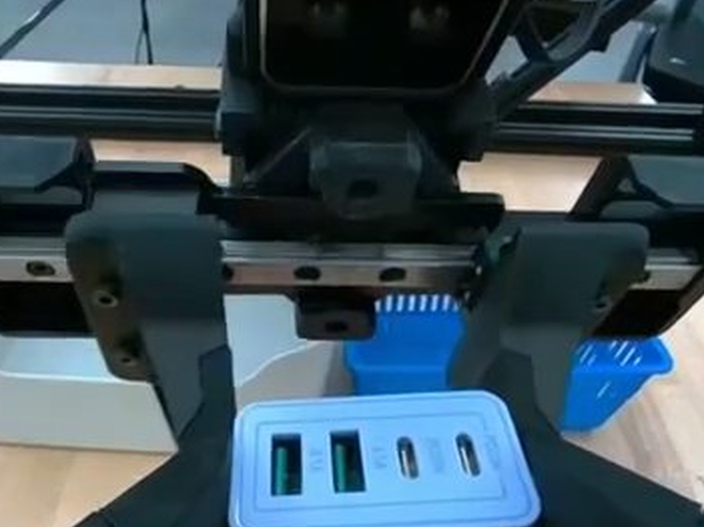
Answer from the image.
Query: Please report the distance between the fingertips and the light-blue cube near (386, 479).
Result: 15 mm.
